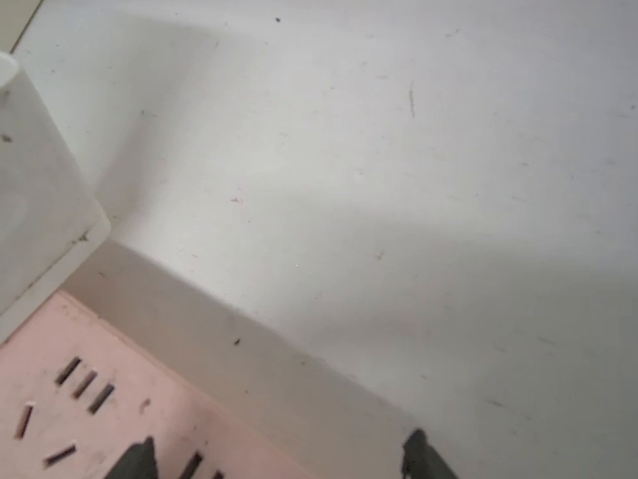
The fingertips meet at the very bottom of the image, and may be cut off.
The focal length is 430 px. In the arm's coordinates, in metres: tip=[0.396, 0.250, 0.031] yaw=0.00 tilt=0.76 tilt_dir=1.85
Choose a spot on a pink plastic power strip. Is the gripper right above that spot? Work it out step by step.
Pink plastic power strip: at (123, 418)
Going straight down, the gripper lands at: (278, 472)
Gap right in the picture ≈ -0.038 m
Gap up in the picture ≈ 0.009 m
Picture right, in the arm's axes = (cos(yaw), sin(yaw)) = (cos(0.00), sin(0.00)) = (1.000, 0.000)
Picture up, in the arm's axes = (-sin(yaw), cos(yaw)) = (0.000, 1.000)
Move = gap right × picture right + gap up × picture up = -0.038 × (1.000, 0.000) + 0.009 × (0.000, 1.000) = (-0.038, 0.009) m
Goal = tip + move = (0.396, 0.250) + (-0.038, 0.009) = (0.358, 0.259) m
Length of the move = √((-0.038)² + 0.009²) = 0.039 m
Lined up (within 0.02 m)? 0.039 ≥ 0.02, so no
